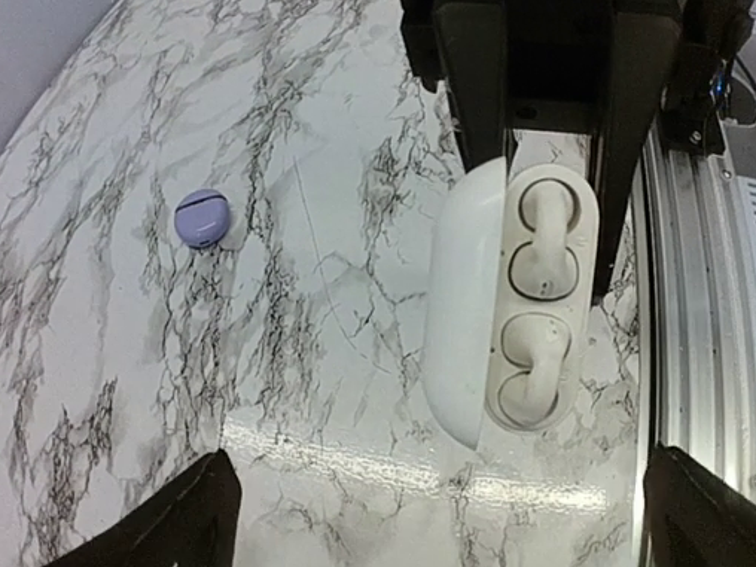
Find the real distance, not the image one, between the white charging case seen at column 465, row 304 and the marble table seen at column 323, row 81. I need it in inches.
Roughly 17.1 in in a straight line.
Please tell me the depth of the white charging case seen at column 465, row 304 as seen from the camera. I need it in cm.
10.0 cm or so.
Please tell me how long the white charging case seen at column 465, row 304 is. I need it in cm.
6.0 cm, roughly.
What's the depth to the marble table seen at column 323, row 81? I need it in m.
Its depth is about 0.485 m.
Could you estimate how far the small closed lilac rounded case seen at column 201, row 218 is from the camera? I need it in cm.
Its depth is about 37.3 cm.
